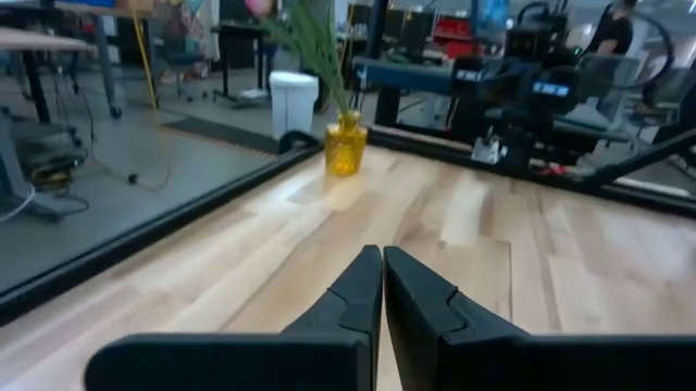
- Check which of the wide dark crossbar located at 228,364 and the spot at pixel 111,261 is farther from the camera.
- The spot at pixel 111,261
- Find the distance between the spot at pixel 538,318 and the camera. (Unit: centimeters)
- 33.5 cm
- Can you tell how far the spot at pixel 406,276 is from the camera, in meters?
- 0.082 m
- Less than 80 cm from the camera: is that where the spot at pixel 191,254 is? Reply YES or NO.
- YES
